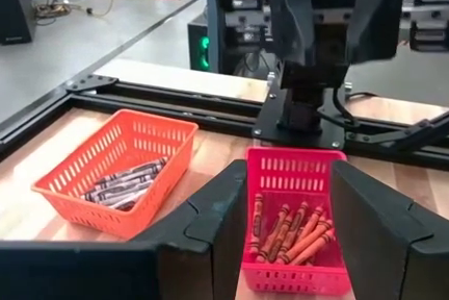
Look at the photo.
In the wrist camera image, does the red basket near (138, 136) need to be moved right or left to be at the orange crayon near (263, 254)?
right

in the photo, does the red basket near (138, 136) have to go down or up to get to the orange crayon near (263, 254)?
down

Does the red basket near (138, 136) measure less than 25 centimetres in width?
yep

